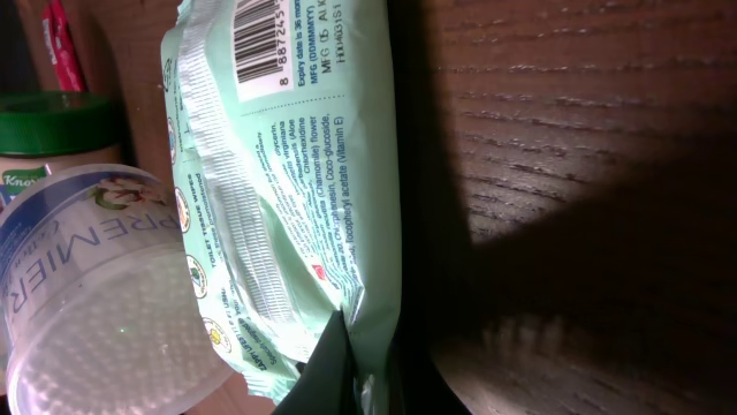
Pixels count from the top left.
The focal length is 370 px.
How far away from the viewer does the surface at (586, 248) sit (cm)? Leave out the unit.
6.2
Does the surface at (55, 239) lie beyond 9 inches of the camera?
Nope.
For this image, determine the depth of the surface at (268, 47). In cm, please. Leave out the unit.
6.9
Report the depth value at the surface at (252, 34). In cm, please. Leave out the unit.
7.1
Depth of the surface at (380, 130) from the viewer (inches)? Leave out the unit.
2.6
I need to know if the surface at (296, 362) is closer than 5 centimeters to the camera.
Nope.
